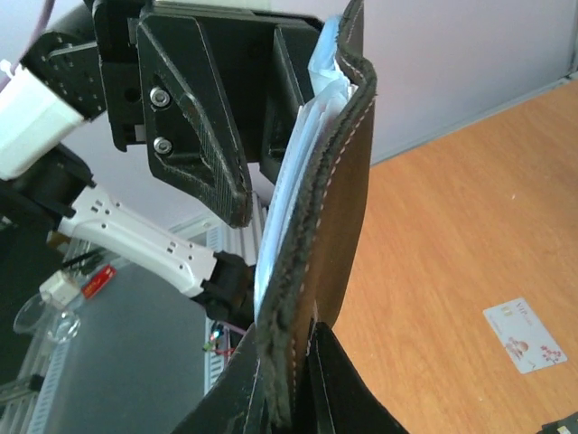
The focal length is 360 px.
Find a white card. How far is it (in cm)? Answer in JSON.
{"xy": [533, 348], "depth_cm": 42.4}
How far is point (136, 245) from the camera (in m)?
0.458
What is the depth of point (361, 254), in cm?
60.8
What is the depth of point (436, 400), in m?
0.430
